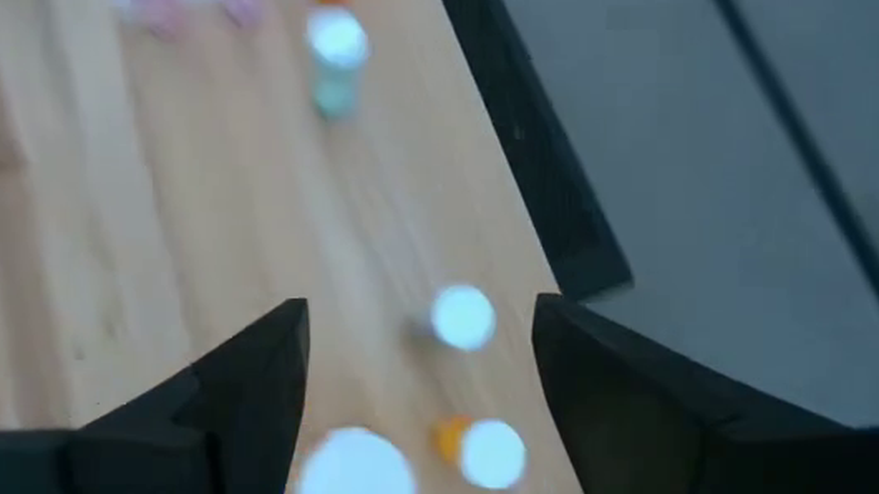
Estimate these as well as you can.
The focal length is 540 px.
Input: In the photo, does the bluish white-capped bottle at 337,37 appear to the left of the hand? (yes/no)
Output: Yes.
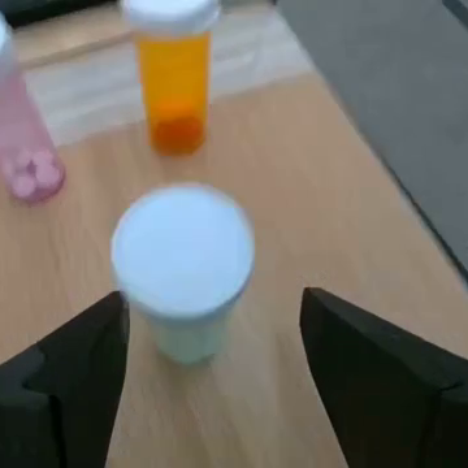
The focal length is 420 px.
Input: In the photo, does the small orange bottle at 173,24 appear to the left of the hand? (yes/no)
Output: Yes.
